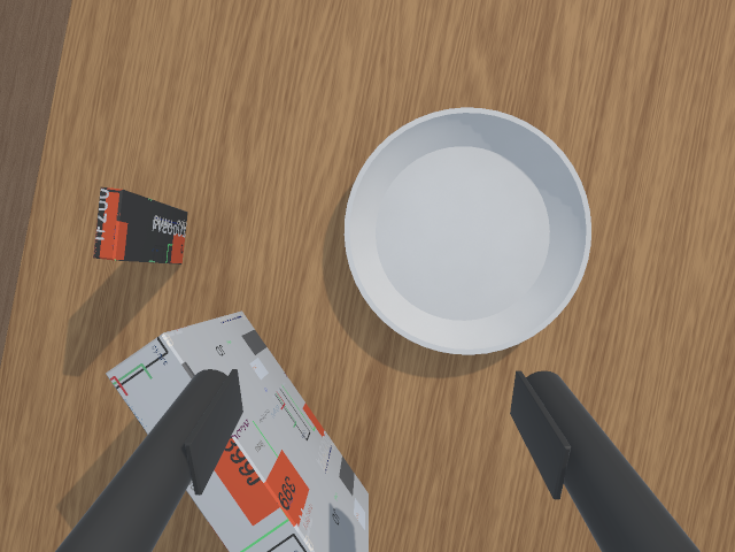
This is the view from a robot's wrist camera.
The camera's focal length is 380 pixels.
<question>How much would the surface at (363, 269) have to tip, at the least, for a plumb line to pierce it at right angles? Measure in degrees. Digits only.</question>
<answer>40</answer>
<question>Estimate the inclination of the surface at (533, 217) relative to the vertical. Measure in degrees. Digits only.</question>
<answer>90</answer>
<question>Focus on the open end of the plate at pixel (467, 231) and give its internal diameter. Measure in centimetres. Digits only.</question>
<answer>13</answer>
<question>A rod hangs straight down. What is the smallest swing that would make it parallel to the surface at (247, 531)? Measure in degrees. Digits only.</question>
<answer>90</answer>
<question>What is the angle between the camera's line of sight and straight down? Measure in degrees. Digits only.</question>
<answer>0</answer>
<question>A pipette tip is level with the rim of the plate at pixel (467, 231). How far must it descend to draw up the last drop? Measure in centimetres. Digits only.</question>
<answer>1</answer>
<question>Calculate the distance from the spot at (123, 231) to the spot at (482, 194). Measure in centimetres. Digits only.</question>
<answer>19</answer>
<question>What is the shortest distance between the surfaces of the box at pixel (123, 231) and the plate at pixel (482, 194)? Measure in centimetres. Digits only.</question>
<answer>10</answer>
